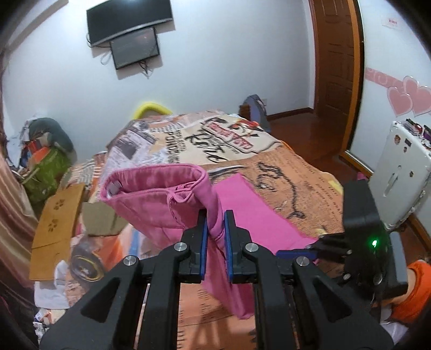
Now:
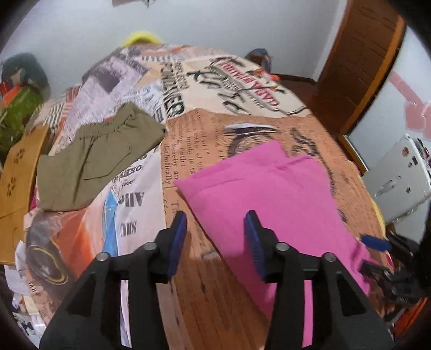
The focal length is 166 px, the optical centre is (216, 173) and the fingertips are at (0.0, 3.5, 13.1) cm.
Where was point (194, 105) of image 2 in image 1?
[186, 162]
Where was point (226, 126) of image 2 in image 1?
[207, 172]
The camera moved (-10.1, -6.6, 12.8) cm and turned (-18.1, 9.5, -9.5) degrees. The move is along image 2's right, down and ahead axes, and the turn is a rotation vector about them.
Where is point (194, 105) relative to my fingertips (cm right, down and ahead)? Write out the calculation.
Match in image 1: (186, 162)
Lens distortion: small
Corrected for the turn = (186, 162) rotated by (18.1, -9.5, 9.5) degrees = (160, 96)
Parallax in x = 160 - 194 = -34 px
Pixels from centre = 160 - 216 = -56 px
Depth = (focal length * move right - pixels from centre * move ahead) / parallax = (166 * (-10.1) - (-56) * 12.8) / (-34) = (-1676.6 - (-716.8)) / (-34) = -959.8 / (-34) = 28.2 cm
Right of the camera: about -4.0 cm
Down from the camera: about -12.3 cm
Offset = (right, down, depth) - fingertips = (-4.0, -12.3, 28.2) - (0.0, 3.5, 13.1) = (-4.0, -15.8, 15.1) cm
Would closing now pinch that exact spot? no
